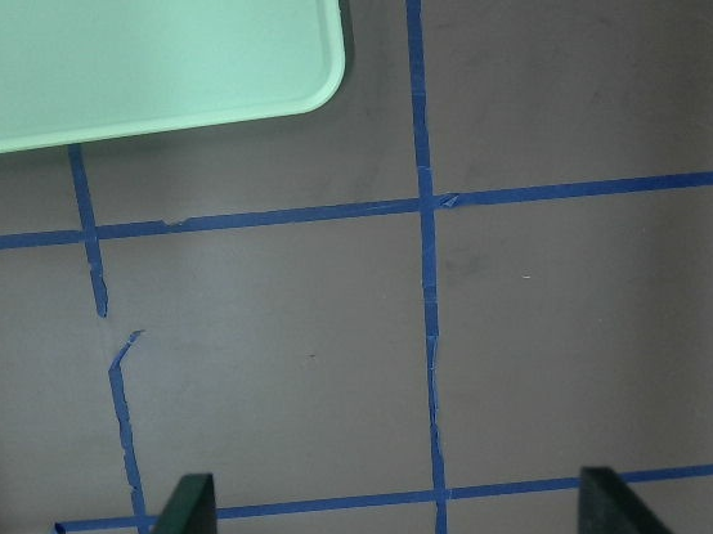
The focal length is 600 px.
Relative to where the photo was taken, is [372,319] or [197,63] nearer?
[197,63]

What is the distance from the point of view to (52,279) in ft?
1.42

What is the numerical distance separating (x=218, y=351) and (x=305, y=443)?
10.1 centimetres

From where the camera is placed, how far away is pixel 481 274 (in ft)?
1.46

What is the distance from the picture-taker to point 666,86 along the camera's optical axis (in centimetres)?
41.8

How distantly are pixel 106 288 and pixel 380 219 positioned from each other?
0.678 ft

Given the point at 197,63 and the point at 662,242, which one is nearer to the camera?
the point at 197,63

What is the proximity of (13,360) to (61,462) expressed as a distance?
0.09 metres

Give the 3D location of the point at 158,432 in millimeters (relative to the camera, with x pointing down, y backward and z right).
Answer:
(130, -464, -154)

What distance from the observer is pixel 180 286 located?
43.7 centimetres

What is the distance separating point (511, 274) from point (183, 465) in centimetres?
29.5

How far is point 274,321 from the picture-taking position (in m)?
0.45

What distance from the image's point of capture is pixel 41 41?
1.285 feet

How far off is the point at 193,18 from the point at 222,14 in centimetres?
1.9

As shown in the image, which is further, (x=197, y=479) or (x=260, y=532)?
(x=260, y=532)

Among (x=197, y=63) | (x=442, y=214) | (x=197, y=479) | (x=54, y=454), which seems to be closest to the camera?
(x=197, y=479)

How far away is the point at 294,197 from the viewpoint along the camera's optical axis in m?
0.43

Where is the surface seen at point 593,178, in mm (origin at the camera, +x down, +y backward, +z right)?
(-64, -431, 170)

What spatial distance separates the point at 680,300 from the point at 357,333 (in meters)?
0.25

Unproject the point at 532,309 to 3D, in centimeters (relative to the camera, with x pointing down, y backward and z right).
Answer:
(3.2, -45.3, 13.2)

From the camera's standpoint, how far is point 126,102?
1.321 feet

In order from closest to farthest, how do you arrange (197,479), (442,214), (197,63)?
1. (197,479)
2. (197,63)
3. (442,214)

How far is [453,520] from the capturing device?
493mm
